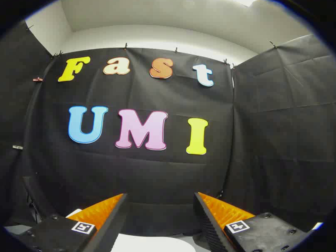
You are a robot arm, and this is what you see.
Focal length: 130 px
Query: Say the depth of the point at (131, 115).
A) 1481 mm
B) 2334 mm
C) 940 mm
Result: C) 940 mm
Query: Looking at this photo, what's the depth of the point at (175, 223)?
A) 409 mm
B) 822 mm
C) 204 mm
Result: B) 822 mm
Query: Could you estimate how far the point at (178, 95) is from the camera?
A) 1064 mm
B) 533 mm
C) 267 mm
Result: A) 1064 mm
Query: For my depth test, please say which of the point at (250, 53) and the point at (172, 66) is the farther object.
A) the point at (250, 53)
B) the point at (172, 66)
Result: A) the point at (250, 53)
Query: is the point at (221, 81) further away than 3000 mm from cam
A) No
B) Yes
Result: A) No
